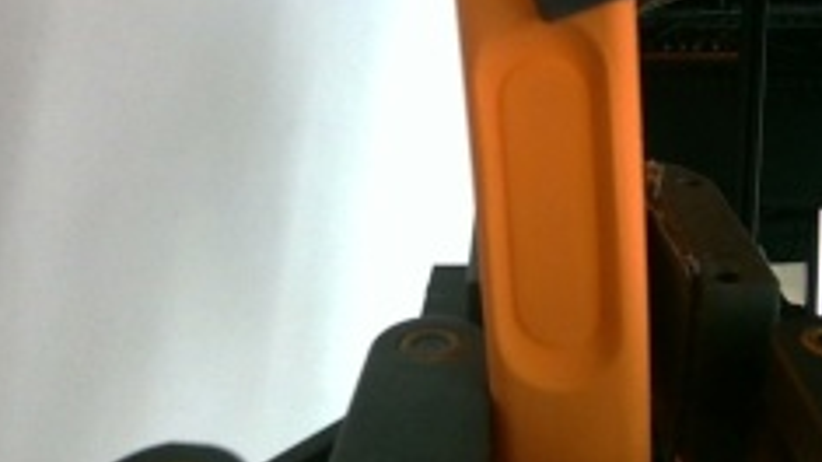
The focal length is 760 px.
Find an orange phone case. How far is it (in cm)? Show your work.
Position in the image: (550, 68)
Edge pixels: (478, 186), (642, 172)
Size in pixels = √((642 - 478)² + (186 - 172)²) = 165 px
Real size ≈ 1.3 cm
Depth = focal length × real size / size in pixels = 760 × 1.3 / 165 = 6.0 cm
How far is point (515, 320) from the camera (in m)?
0.060
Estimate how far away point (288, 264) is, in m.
0.198
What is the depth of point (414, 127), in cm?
26.7
